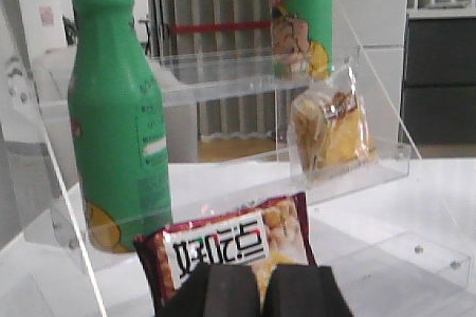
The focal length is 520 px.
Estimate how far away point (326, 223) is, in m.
0.681
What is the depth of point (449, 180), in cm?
82.2
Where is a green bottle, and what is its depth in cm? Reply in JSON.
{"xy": [116, 111], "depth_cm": 35.1}
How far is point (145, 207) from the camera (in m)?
0.378
